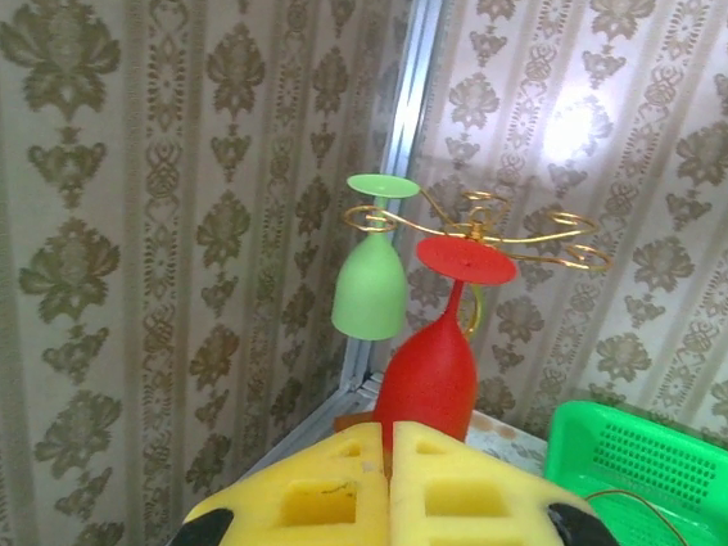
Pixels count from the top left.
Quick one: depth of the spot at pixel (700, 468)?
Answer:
about 59.4 cm
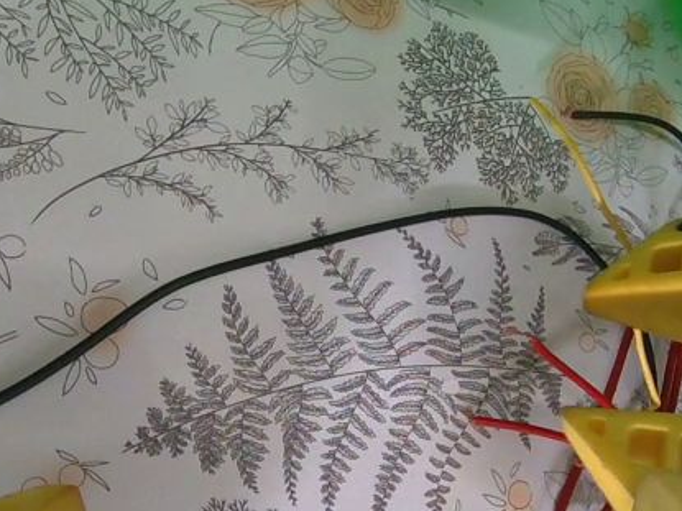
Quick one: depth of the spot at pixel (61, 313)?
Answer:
about 17.4 cm
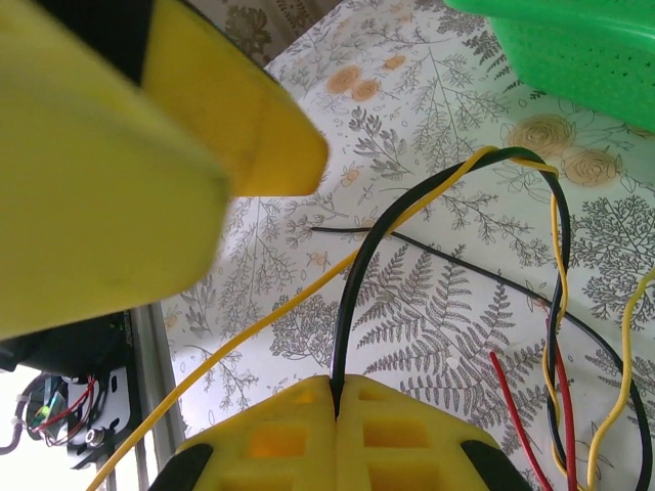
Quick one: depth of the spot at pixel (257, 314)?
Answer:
about 30.7 cm
